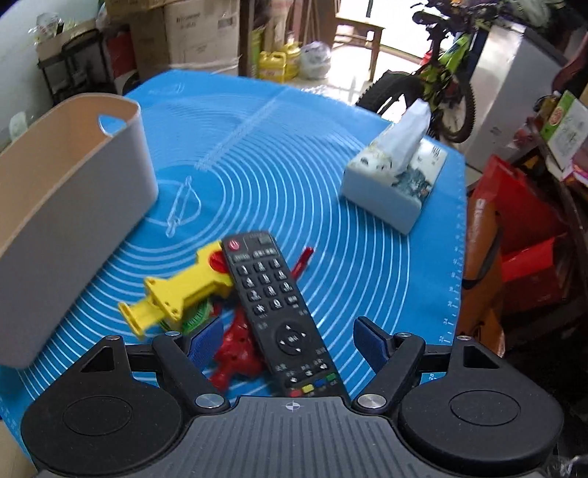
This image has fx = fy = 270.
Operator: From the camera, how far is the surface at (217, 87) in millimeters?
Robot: 448 millimeters
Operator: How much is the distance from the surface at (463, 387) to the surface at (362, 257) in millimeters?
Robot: 217 millimeters
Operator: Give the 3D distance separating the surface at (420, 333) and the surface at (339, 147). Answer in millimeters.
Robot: 264 millimeters
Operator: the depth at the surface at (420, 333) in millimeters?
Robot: 230 millimeters
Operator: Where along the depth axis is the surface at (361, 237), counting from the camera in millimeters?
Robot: 281 millimeters
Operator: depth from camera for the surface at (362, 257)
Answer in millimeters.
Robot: 268 millimeters
